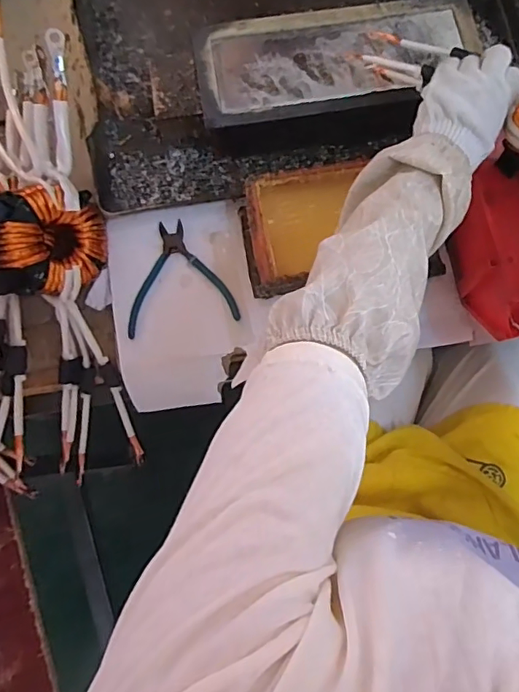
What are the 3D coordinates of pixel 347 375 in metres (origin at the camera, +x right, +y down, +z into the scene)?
(0.052, 0.016, 0.295)

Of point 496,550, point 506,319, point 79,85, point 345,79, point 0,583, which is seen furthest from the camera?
point 0,583

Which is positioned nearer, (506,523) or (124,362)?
(506,523)

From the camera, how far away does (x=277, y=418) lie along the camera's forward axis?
0.879 ft

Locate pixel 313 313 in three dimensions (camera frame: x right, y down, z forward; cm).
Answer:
(3.5, -2.1, 31.2)

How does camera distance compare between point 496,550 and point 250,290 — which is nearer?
point 496,550

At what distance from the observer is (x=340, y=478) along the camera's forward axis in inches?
10.52

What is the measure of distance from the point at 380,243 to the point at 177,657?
0.262m

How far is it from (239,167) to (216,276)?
147 millimetres

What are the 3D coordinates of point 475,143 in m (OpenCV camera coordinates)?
(0.195, -0.183, 0.425)

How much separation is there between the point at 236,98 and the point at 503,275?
357 mm

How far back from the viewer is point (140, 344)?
24.66 inches

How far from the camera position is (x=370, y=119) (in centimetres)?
61.7

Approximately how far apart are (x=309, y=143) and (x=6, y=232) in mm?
362

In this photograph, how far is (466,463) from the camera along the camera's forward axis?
55.2cm

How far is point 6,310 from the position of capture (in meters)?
0.607

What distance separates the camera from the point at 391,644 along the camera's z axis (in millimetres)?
209

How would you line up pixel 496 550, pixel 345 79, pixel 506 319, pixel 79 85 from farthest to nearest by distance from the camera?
pixel 79 85 → pixel 345 79 → pixel 506 319 → pixel 496 550

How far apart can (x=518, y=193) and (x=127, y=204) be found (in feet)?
1.497

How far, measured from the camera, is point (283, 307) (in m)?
0.323

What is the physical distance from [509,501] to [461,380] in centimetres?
16.7

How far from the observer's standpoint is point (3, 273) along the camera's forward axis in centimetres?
56.2
